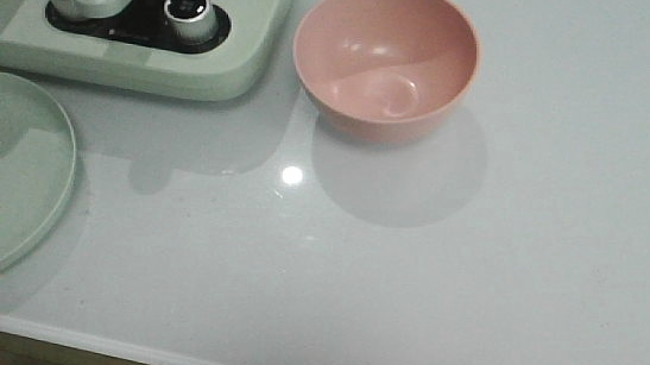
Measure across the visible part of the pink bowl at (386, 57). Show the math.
Actual size ≈ 12.7 cm
Opposite edges: (296, 65), (477, 65)
Apparent size = 477 - 296 = 181 px
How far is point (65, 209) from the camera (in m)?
0.420
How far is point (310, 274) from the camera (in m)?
0.407
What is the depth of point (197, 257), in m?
0.410
